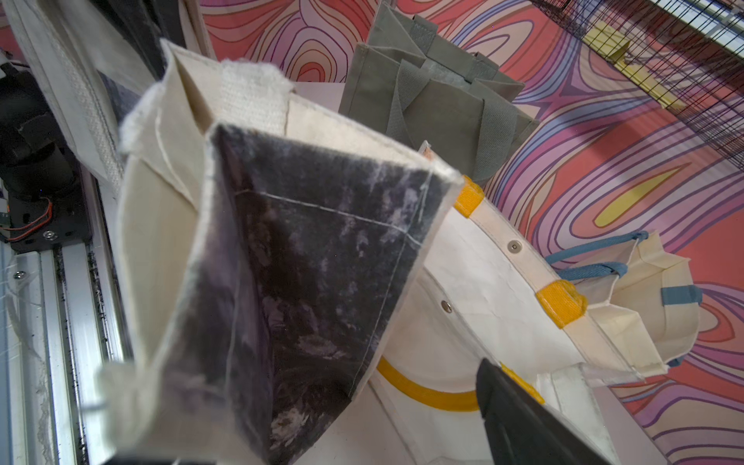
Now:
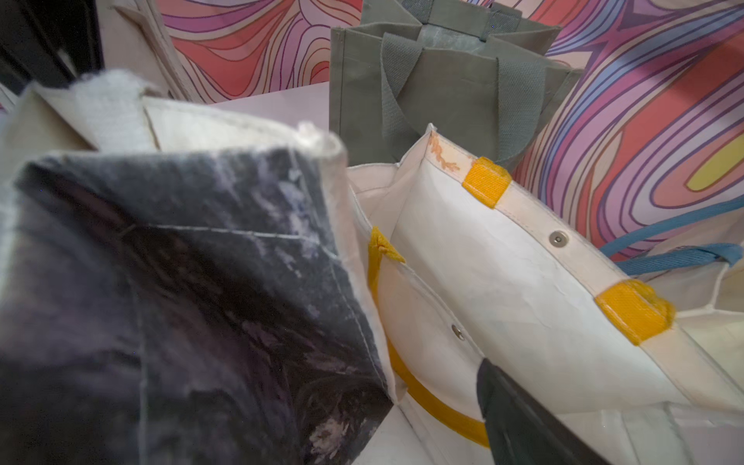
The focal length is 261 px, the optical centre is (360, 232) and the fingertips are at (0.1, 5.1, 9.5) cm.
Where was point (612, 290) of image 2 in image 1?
[548, 287]
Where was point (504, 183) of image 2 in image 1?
[479, 198]
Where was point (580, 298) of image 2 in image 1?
[525, 293]
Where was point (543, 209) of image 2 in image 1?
[506, 222]
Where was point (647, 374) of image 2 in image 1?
[565, 349]
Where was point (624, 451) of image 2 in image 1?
[551, 401]
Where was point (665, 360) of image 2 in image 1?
[578, 338]
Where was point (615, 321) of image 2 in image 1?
[548, 310]
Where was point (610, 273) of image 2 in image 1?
[548, 275]
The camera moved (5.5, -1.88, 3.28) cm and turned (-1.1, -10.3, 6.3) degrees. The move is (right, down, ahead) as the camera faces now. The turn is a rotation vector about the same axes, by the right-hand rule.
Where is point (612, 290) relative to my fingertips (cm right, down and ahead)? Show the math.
Match in image 1: (548, 287)
Lens distortion: small
Without the rotation = (548, 287) rotated by (1.1, 10.3, -6.3) degrees = (636, 263)
Disparity in y = 263 − 290 = -27 px
Pixels from centre = 263 − 232 = 31 px
Depth = (focal length × move down − pixels from centre × move ahead) ÷ disparity = (261 × (-1.88) − 31 × 3.28) ÷ (-27) = (-490.68 − 101.68) ÷ (-27) = -592.36 ÷ (-27) = 21.9 cm
Right of the camera ≈ 21.3 cm
Down from the camera ≈ 4.6 cm
From the fingertips = (right, down, depth) − fingertips = (21.3, 4.6, 21.9) − (0.1, 5.1, 9.5) = (21.2, -0.5, 12.4) cm
Is that point where the fingertips would close? no
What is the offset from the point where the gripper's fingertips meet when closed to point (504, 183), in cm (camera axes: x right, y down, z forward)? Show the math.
Match in image 1: (479, 198)
Lens distortion: small
Without the rotation = (479, 198) rotated by (1.1, 10.3, -6.3) degrees = (536, 172)
Disparity in x = 536 − 504 = 32 px
Pixels from centre = 536 − 360 = 176 px
Depth = (focal length × move right − pixels from centre × move ahead) ÷ disparity = (261 × 5.5 − 176 × 3.28) ÷ 32 = (1435.5 − 577.28) ÷ 32 = 858.22 ÷ 32 = 26.8 cm
Right of the camera ≈ 14.9 cm
Down from the camera ≈ -4.7 cm
From the fingertips = (right, down, depth) − fingertips = (14.9, -4.7, 26.8) − (0.1, 5.1, 9.5) = (14.8, -9.8, 17.3) cm
Is that point where the fingertips would close? no
